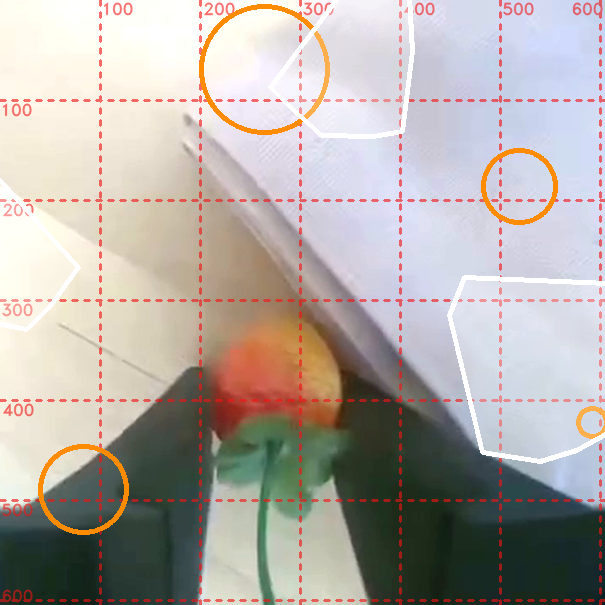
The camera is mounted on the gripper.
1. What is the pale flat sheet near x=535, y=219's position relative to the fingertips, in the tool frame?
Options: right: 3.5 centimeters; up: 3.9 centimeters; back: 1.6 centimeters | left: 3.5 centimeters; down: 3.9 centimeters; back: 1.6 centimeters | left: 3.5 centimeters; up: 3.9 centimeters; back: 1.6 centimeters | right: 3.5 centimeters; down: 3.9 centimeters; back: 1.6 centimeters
right: 3.5 centimeters; up: 3.9 centimeters; back: 1.6 centimeters
